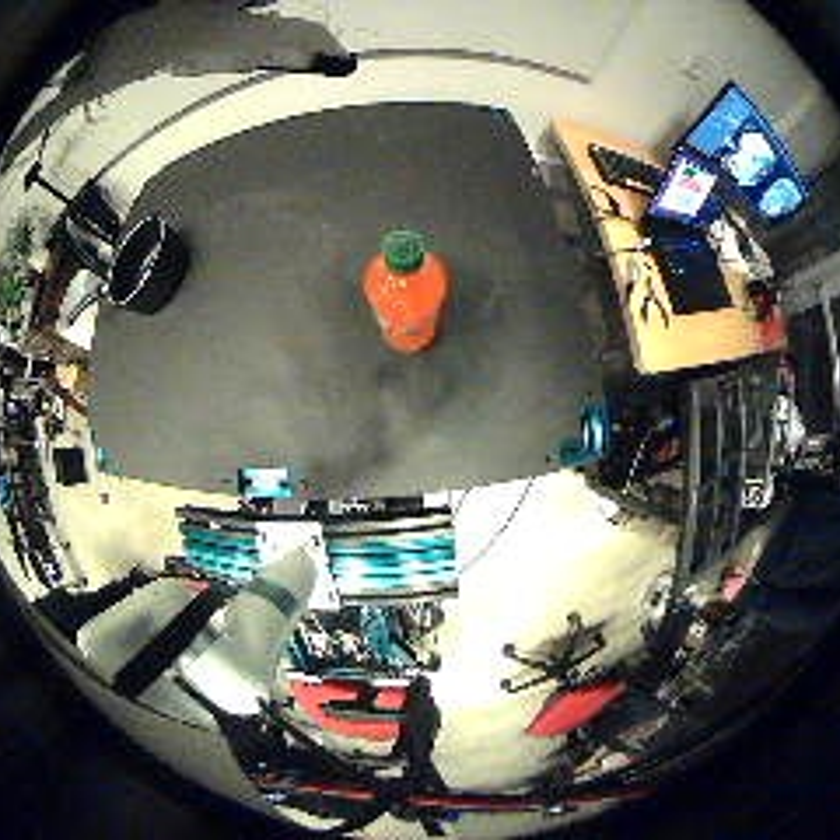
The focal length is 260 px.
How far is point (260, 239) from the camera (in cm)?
41.6
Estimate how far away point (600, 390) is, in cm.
39.4
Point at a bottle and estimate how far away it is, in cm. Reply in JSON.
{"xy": [407, 281], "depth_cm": 20.1}
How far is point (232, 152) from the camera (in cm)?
47.2
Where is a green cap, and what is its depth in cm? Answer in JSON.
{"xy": [404, 246], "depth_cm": 17.7}
